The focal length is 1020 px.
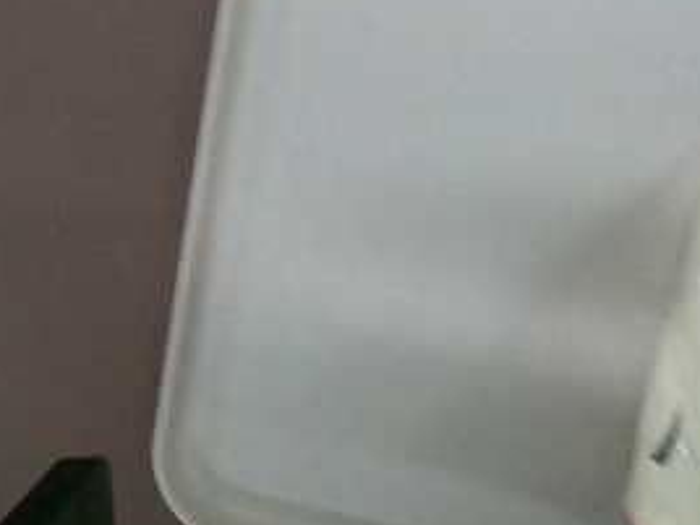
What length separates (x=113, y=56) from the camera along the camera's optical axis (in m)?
0.364

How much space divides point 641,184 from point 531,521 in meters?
0.130

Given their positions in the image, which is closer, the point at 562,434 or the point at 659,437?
the point at 659,437

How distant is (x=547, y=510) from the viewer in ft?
1.210

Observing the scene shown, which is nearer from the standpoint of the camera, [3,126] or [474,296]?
[474,296]

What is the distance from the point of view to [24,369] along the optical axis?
40.6cm

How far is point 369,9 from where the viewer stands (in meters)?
0.336

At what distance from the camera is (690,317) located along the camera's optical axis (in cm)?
29.3

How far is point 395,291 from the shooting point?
1.184 feet

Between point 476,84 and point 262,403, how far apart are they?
141 millimetres

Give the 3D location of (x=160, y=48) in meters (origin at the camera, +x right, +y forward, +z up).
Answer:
(-0.065, 0.359, 0.075)

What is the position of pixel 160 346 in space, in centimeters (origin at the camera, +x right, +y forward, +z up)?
(-6.7, 39.0, -2.9)

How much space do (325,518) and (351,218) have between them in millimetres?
115

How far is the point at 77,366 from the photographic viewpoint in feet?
1.313

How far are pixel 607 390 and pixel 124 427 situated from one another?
0.180m

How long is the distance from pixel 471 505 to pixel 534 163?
12.8cm

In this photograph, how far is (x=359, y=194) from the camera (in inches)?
13.96

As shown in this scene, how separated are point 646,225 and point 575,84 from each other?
53mm

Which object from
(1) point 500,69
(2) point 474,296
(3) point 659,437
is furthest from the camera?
(2) point 474,296

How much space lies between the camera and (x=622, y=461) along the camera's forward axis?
0.357 m

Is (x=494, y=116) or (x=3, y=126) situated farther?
(x=3, y=126)

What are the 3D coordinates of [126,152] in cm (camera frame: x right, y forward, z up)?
(-7.8, 37.3, 4.0)

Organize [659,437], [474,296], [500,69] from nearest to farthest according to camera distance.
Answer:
[659,437], [500,69], [474,296]
